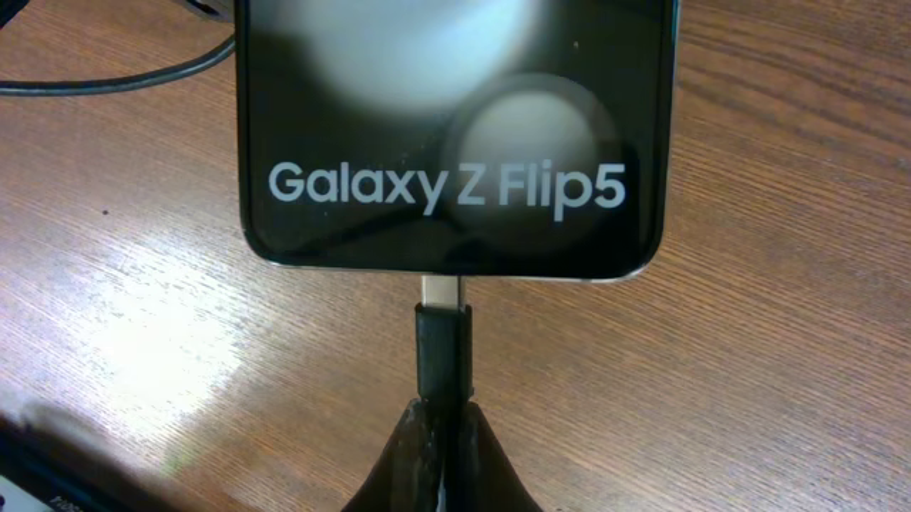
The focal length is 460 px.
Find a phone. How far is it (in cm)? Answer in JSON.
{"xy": [453, 121], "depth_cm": 7.4}
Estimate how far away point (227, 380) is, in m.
0.262
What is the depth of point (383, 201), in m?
0.077
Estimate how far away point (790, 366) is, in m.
0.198
